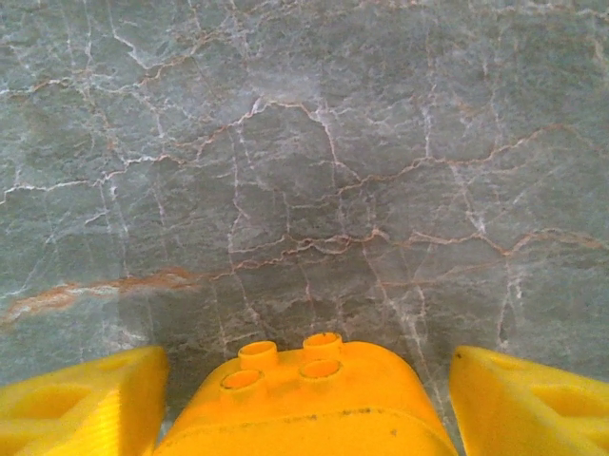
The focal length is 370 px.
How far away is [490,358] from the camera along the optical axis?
82 millimetres

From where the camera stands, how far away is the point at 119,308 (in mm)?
99

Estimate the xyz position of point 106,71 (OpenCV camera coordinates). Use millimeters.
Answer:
(-53, -40, 96)

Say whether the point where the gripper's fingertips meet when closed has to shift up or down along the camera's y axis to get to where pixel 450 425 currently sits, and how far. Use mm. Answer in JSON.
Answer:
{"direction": "down", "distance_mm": 17}

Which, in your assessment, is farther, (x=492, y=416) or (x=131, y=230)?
(x=131, y=230)

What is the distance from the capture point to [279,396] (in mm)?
72

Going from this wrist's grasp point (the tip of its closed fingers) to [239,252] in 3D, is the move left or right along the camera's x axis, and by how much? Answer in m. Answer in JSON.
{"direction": "left", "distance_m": 0.018}

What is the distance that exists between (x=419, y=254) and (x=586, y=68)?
2.35 inches

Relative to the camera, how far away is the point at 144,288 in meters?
0.10

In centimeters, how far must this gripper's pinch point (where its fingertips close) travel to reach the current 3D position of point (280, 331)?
1.1

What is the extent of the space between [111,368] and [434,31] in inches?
4.23

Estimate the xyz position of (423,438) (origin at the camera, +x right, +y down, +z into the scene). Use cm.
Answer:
(2.0, 3.8, 6.5)

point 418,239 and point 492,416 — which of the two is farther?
point 418,239

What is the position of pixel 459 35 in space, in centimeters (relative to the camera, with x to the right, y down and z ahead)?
(3.7, -4.6, 9.0)

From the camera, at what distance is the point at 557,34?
8.9 cm

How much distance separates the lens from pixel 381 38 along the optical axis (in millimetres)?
91

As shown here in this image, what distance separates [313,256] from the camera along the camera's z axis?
0.10m

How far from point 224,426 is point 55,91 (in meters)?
0.09

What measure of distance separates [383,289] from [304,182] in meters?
0.03

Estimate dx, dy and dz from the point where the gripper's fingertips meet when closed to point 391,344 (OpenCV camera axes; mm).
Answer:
(21, -4, 2)

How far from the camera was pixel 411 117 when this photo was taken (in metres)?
0.09

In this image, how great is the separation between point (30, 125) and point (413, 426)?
11.6 cm

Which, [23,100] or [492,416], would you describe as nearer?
[492,416]

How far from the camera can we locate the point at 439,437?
0.07 metres

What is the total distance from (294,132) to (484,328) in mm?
69
